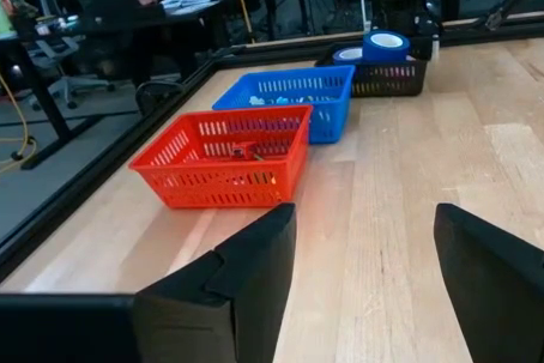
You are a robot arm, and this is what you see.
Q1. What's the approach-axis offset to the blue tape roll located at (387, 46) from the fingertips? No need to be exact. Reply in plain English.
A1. The remaining forward travel before the fingers are even with the blue tape roll located at (387, 46) is 17 in.

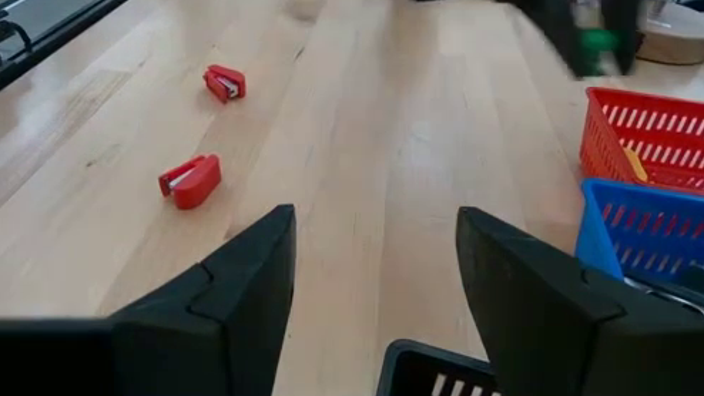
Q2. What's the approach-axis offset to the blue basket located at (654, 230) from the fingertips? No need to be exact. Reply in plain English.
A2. The remaining forward travel before the fingers are even with the blue basket located at (654, 230) is 5 in.

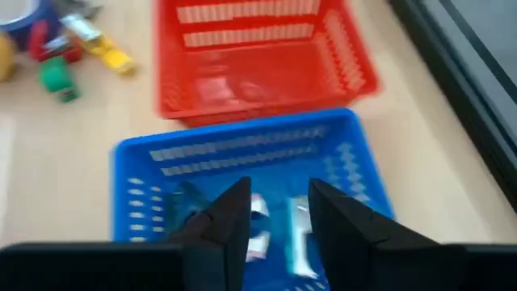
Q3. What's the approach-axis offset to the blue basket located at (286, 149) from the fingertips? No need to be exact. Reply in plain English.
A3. The remaining forward travel before the fingers are even with the blue basket located at (286, 149) is 3 in.

